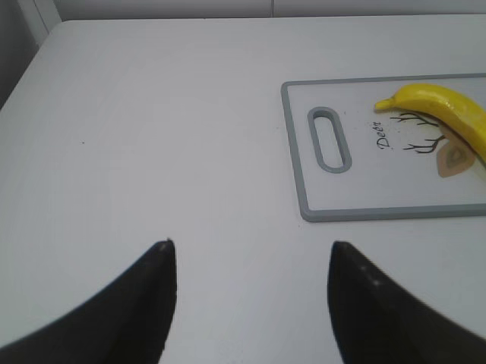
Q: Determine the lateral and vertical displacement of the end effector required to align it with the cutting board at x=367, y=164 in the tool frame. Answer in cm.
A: Right: 13.5 cm, down: 7.0 cm
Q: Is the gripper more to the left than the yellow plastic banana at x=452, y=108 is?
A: Yes
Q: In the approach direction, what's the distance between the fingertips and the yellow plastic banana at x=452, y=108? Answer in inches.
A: 13.4 in
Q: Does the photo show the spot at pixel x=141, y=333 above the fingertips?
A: No
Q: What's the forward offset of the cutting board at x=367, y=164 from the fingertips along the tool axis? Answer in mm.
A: 301 mm
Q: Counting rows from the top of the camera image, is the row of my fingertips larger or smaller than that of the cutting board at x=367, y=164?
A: Larger
